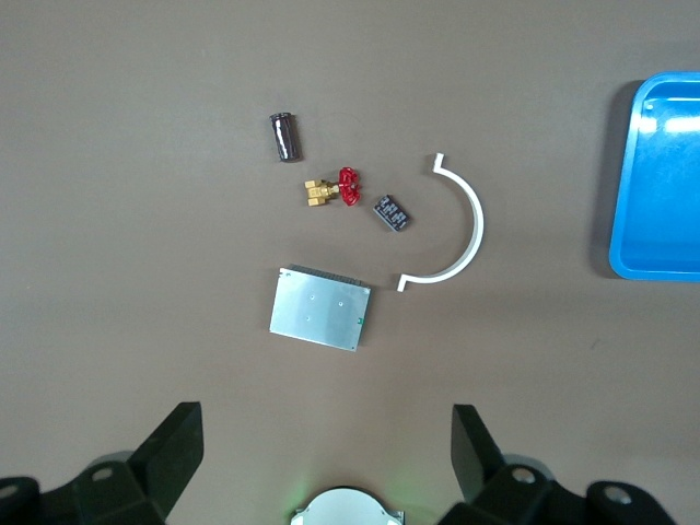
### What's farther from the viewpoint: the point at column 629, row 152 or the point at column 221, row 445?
The point at column 221, row 445.

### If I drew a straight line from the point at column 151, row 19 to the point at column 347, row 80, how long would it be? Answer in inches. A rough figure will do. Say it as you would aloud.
Eleven inches.

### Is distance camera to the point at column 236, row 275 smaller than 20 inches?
No.

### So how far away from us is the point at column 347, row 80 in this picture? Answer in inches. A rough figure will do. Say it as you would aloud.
Twenty-three inches.

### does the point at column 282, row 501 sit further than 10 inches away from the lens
Yes.

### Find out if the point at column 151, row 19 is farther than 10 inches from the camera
Yes.

